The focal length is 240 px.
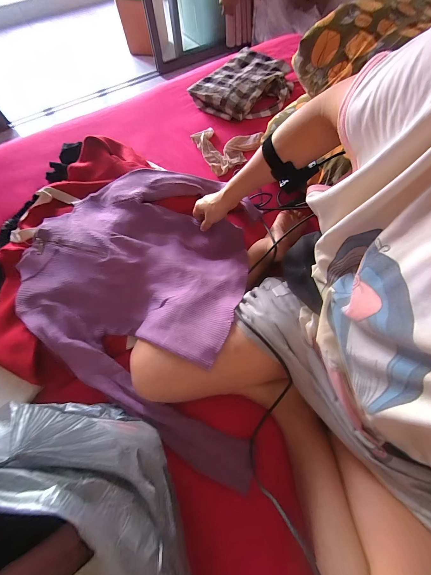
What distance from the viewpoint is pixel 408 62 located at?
0.188 m

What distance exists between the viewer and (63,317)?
0.479 m

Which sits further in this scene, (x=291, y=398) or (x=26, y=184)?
(x=26, y=184)

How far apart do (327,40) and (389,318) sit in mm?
549

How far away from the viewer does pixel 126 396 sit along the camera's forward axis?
44.3 cm

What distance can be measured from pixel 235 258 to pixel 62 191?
1.605ft

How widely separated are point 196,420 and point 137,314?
0.750 feet

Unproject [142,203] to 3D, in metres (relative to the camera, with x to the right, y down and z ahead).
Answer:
(-0.162, -0.188, 0.539)

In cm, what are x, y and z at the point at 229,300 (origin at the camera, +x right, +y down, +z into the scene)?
(2.6, 2.4, 44.5)

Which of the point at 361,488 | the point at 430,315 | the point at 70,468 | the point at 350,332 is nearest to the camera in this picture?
the point at 430,315

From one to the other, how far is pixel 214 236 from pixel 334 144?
0.295 metres

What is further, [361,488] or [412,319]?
[361,488]

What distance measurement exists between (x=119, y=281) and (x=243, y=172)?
1.043ft

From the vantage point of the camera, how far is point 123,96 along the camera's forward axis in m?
1.626

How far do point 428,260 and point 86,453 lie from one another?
1.180 feet

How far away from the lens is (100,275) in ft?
1.626

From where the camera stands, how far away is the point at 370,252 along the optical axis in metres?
0.259

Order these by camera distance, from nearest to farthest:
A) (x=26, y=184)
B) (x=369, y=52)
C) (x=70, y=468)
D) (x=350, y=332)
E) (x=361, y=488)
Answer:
(x=70, y=468) → (x=350, y=332) → (x=361, y=488) → (x=369, y=52) → (x=26, y=184)

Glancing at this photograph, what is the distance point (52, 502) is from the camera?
198mm

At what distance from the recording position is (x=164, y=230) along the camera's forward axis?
21.62 inches

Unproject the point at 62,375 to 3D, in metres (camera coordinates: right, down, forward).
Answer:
(-0.284, 0.162, 0.462)

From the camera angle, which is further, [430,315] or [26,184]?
[26,184]

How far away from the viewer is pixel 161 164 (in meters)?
0.694
